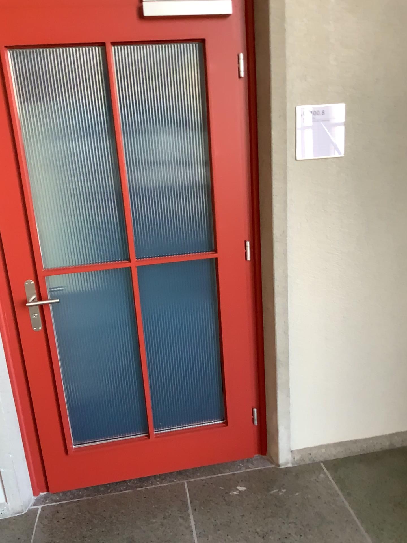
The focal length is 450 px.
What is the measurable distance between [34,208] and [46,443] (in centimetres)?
140

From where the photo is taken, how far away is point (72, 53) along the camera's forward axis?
105 inches

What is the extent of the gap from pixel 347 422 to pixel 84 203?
1.95 meters

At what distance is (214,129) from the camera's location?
1894 mm

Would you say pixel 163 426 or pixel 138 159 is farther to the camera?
pixel 163 426

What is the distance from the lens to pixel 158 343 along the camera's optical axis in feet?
6.78

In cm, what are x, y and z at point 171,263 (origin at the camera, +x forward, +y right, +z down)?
(198, -14, -1)

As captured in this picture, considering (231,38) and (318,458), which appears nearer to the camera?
(231,38)

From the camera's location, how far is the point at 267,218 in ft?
6.38

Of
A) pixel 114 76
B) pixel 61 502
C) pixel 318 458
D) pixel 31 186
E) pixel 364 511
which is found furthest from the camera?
pixel 31 186

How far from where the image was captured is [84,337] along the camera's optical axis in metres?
2.01

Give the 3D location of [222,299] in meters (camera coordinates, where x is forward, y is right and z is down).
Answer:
(2.09, 0.09, 0.16)

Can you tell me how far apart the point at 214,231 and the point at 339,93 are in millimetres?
781

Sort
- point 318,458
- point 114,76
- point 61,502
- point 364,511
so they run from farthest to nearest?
point 318,458 > point 61,502 > point 364,511 > point 114,76

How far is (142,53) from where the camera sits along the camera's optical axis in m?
1.78

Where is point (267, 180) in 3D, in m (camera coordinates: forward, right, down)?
(1.89, 0.27, -0.36)

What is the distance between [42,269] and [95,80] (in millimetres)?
1337

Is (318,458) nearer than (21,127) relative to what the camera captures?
Yes

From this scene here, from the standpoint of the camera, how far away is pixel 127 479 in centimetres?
224

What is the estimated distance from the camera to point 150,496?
6.99ft

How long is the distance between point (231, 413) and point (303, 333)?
1.79ft

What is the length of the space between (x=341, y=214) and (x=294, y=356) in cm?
71

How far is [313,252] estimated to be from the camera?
6.73ft
